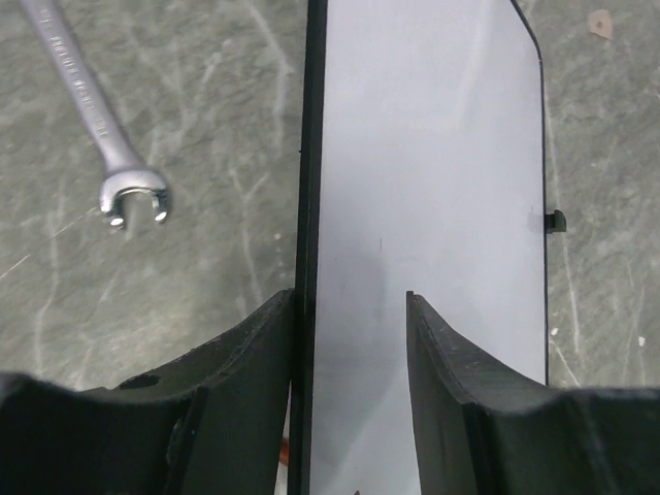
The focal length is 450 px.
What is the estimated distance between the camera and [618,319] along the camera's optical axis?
0.408 meters

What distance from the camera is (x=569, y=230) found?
1.329 feet

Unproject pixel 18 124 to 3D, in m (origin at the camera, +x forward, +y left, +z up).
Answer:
(0.312, 0.205, 0.081)

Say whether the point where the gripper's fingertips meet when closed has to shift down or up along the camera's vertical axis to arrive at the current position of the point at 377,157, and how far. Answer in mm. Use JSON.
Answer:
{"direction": "up", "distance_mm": 55}

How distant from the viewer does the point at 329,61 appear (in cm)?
15.9

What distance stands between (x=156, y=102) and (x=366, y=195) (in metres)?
0.229

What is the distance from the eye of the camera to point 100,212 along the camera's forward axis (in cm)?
31.8

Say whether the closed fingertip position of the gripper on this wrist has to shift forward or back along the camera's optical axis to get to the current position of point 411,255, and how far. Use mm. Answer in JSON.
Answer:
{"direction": "forward", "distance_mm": 44}

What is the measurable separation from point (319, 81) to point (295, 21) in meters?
0.246

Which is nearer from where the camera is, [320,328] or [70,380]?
[320,328]

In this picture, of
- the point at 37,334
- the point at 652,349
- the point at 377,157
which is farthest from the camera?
the point at 652,349

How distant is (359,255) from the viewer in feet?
0.543

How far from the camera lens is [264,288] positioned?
0.337m

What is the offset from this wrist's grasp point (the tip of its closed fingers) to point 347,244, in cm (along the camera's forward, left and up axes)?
(1.1, 0.2, 1.9)

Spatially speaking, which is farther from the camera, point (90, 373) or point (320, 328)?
point (90, 373)

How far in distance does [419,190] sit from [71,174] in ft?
0.801

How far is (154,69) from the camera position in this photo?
0.335 metres

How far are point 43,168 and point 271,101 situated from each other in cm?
16.2

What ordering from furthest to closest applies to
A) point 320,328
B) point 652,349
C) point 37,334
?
point 652,349
point 37,334
point 320,328

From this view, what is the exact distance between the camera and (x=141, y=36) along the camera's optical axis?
33.6 cm

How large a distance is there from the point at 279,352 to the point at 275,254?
0.233 m

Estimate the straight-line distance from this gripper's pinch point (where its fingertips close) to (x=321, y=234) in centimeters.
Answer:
2.5

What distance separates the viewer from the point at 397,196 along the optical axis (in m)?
0.188

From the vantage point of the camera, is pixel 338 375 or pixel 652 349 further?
pixel 652 349

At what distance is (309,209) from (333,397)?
0.063 metres

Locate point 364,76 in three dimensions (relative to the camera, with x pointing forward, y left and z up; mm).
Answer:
(175, -14, 67)

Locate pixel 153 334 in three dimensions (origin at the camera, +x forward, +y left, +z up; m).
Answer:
(0.317, 0.121, -0.060)
